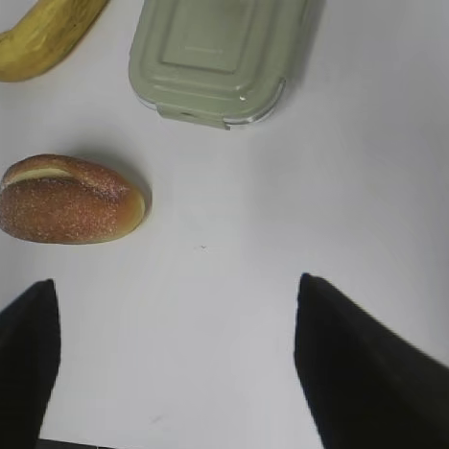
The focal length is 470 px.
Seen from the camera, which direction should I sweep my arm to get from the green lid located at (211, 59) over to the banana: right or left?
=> left
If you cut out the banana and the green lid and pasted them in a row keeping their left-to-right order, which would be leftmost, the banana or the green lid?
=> the banana
